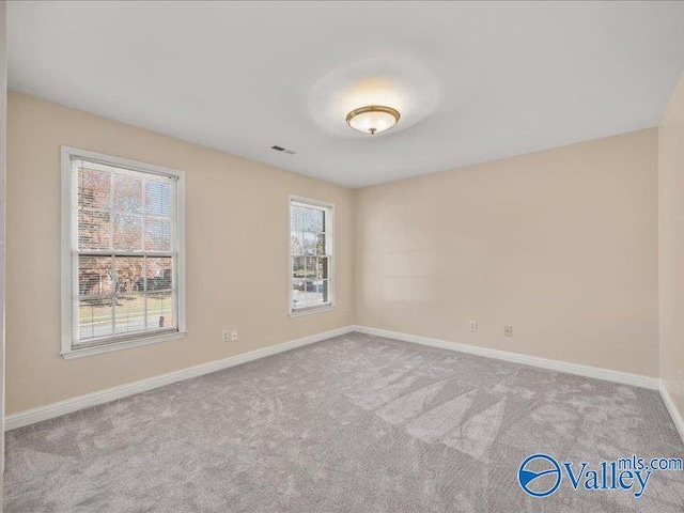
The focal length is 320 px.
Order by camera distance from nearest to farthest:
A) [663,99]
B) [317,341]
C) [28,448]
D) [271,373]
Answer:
[28,448] → [663,99] → [271,373] → [317,341]

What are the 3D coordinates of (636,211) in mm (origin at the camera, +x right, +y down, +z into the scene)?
(2918, -450, 3178)

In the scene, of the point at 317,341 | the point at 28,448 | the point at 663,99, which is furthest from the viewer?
the point at 317,341

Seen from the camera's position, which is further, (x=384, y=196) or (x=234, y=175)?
(x=384, y=196)

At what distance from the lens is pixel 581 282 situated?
3473mm

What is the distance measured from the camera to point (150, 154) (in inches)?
125

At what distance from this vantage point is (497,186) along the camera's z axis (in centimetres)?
406

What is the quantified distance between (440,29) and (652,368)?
12.0ft

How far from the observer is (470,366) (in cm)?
377

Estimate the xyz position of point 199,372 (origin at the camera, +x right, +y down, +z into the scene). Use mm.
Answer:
(-1562, 1269, 3510)

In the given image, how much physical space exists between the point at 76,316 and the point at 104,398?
0.76m

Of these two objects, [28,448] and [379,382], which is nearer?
[28,448]

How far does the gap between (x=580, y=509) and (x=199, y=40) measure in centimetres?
331

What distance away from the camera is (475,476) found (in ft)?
6.18

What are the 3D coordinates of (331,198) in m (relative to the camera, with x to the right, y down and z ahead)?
(-0.17, -0.95, 5.23)

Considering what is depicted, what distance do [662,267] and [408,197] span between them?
9.65ft

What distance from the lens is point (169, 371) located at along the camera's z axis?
329cm

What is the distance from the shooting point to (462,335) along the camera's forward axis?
4.37m

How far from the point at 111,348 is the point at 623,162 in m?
5.25

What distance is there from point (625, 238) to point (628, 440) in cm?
197

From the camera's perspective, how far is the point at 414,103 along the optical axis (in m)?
2.59

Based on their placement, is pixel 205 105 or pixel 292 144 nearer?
pixel 205 105

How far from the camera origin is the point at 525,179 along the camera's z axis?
3842 millimetres
